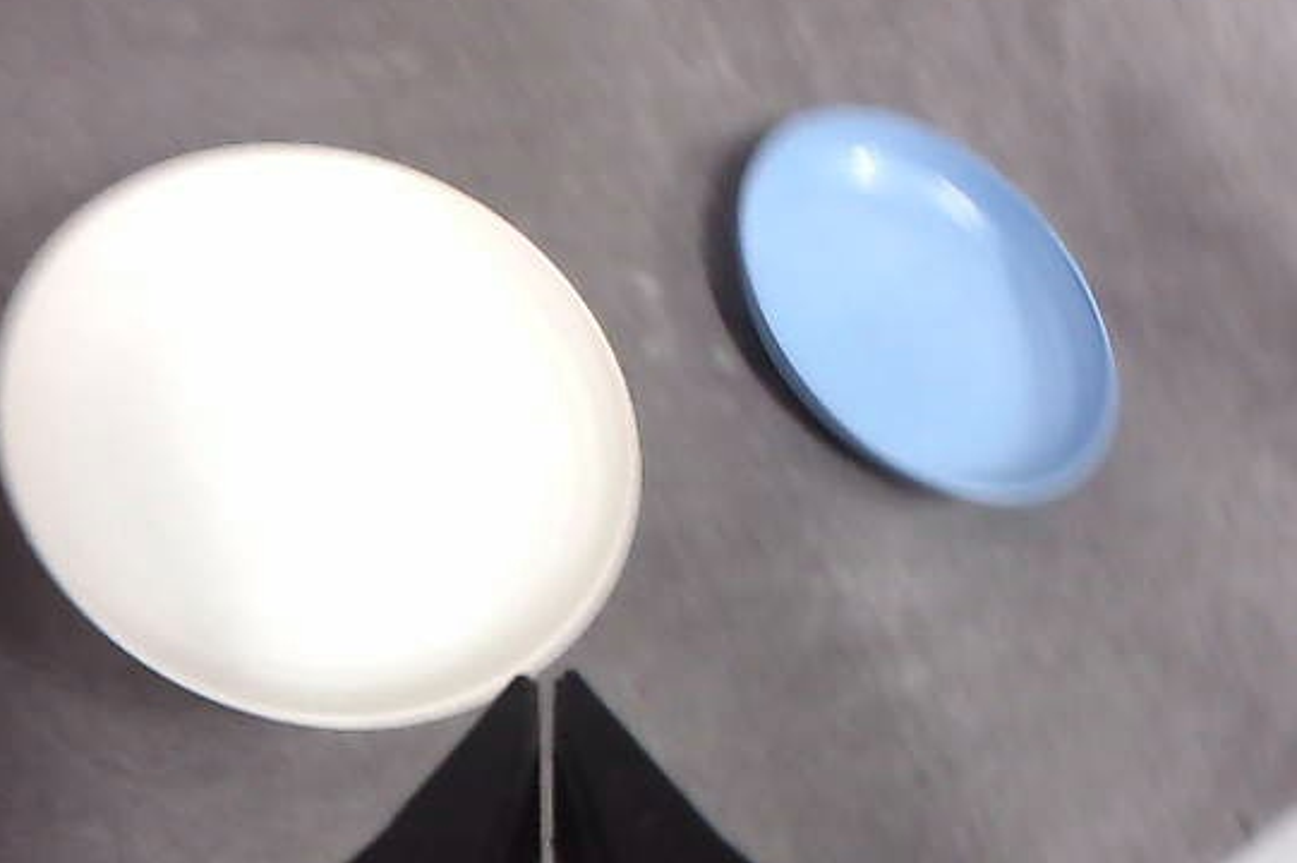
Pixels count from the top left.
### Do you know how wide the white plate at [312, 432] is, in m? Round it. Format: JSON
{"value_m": 0.20}

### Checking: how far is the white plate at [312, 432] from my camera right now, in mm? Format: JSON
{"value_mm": 362}

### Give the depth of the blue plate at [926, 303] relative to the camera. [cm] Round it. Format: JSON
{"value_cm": 51}

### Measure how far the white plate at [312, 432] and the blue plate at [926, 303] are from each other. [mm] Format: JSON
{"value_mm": 304}

